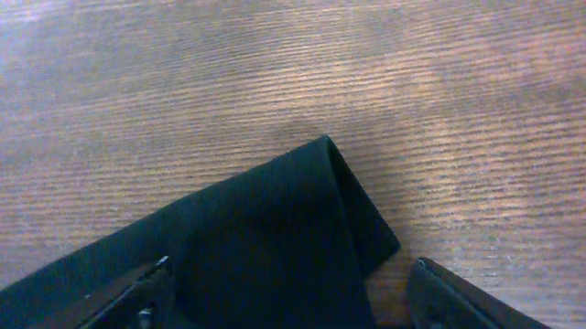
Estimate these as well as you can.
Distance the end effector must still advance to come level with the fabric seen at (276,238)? 0.4 in
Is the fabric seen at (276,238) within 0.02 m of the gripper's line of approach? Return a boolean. True
